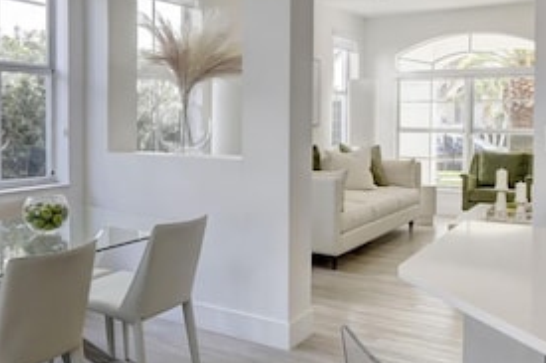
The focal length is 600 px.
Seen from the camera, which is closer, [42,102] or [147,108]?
[42,102]

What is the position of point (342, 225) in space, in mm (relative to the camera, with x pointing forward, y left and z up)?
(5307, -540, -347)

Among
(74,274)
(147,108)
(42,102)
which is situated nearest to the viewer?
(74,274)

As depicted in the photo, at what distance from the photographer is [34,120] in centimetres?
382

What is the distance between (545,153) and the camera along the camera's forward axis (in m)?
2.66

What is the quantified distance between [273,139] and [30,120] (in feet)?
5.49

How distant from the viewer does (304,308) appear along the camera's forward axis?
3629 millimetres

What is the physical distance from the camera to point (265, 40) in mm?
3345

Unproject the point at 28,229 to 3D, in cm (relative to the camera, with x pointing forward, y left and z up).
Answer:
(271, 115, -23)

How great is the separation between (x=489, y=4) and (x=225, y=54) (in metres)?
5.33

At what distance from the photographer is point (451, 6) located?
842cm

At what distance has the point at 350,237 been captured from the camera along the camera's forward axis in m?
5.47

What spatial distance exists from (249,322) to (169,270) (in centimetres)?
103

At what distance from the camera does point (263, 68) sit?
11.0 feet

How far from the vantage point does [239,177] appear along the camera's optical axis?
3.52 meters

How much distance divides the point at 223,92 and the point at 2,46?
200 centimetres

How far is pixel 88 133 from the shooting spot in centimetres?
409

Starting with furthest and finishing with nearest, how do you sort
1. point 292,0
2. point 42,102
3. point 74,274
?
point 42,102, point 292,0, point 74,274

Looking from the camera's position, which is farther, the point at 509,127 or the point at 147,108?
the point at 509,127

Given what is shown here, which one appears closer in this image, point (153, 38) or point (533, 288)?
point (533, 288)

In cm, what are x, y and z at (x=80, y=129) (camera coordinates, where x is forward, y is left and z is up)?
(408, 137, 37)

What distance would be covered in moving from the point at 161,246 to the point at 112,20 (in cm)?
203

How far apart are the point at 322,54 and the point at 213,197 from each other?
4661 mm
